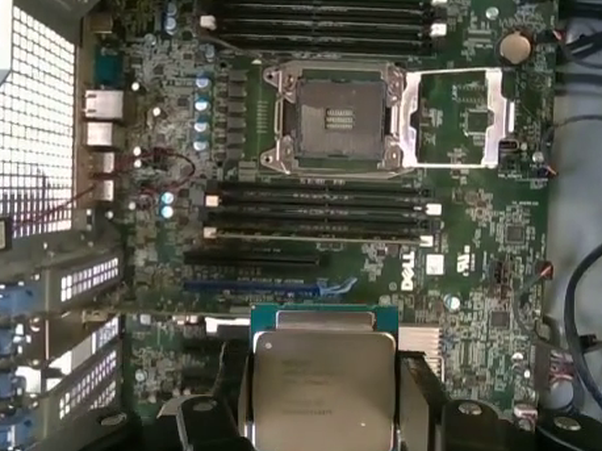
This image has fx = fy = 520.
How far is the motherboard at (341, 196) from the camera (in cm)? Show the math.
Real size ≈ 29.1 cm
Endpoints: (116, 199), (547, 194)
Size in pixels = √((547 − 116)² + (199 − 194)²) = 431 px
Distance from the camera = focal length × real size ÷ size in pixels = 520 × 29.1 ÷ 431 = 35.1 cm
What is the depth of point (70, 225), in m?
0.313
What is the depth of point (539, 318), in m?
0.353
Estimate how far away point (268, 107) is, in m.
0.348
